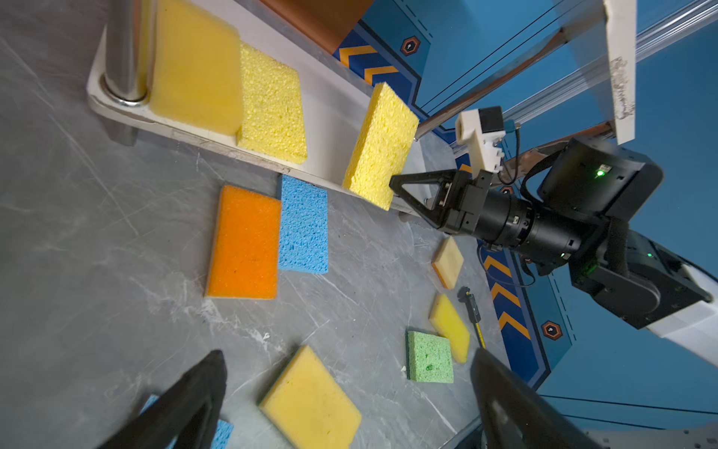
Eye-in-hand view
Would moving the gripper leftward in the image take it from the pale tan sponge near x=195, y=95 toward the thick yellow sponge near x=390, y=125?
No.
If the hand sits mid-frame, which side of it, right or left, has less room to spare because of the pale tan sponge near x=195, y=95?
Left.
